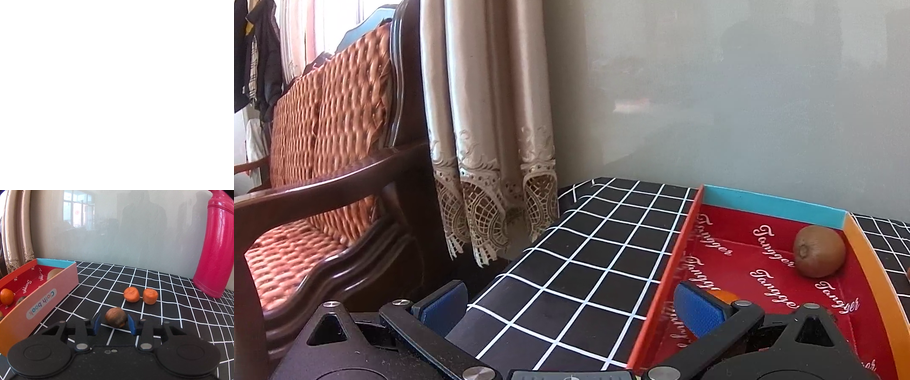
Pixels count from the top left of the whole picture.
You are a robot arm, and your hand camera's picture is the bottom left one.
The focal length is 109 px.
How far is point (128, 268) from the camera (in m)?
0.358
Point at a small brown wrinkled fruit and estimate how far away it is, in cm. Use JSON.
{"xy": [116, 319], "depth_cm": 14.9}
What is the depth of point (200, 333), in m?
0.144
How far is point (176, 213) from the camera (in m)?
0.255
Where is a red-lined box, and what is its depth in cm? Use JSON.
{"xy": [43, 298], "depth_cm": 15.7}
